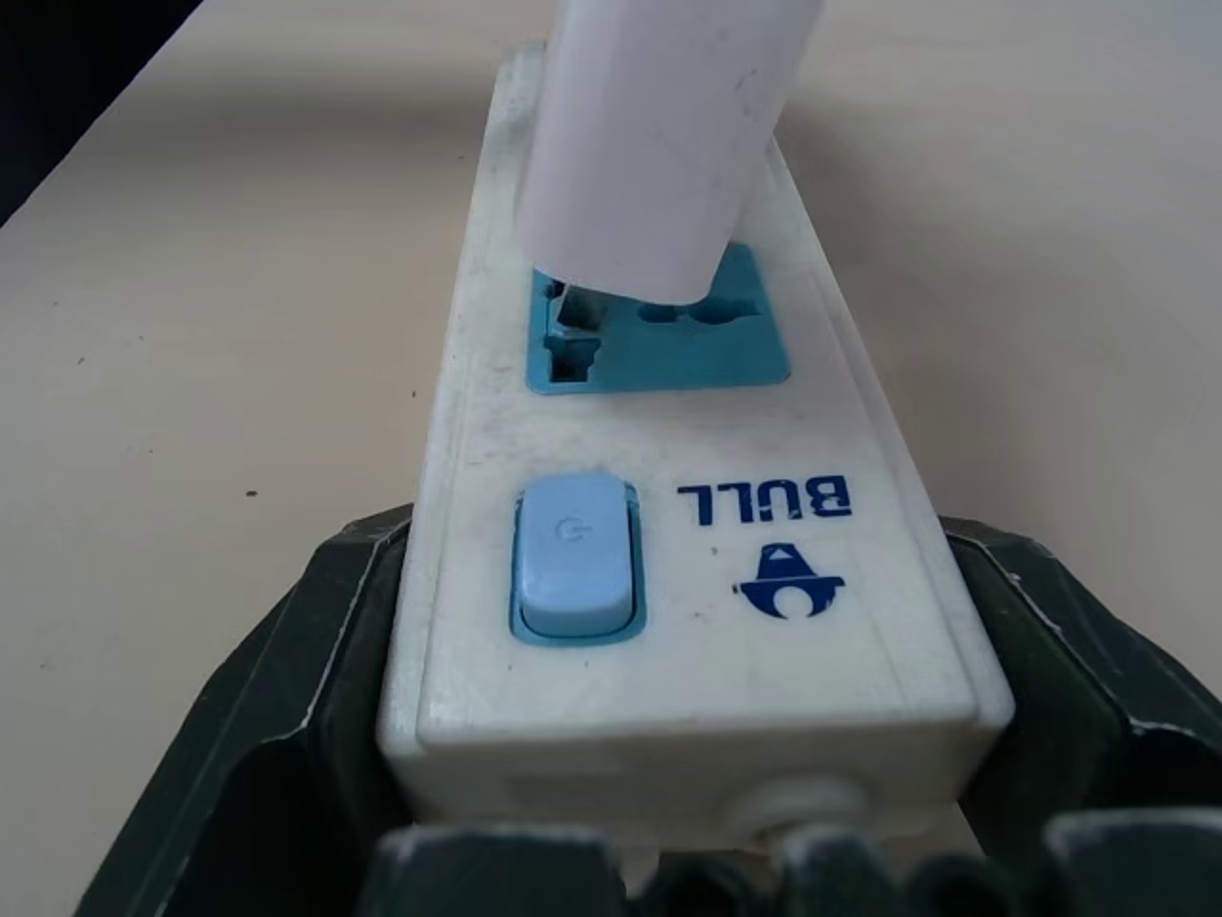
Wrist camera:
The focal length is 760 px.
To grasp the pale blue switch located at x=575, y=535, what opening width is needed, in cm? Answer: 1.0 cm
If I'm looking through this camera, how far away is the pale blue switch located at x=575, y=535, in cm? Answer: Maybe 7.1 cm.
